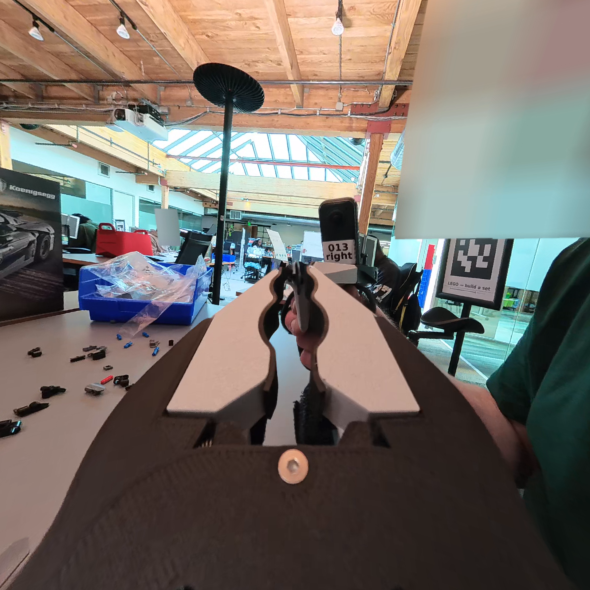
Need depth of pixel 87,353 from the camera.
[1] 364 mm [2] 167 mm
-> 1
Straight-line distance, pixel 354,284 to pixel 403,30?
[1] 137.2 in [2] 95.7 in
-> 1
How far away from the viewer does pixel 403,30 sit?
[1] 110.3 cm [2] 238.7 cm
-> 2
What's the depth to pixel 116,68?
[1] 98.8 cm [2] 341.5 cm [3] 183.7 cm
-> 2
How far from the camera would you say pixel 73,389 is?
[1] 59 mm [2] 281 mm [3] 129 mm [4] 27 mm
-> 2
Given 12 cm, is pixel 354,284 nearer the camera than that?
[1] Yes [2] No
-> 2
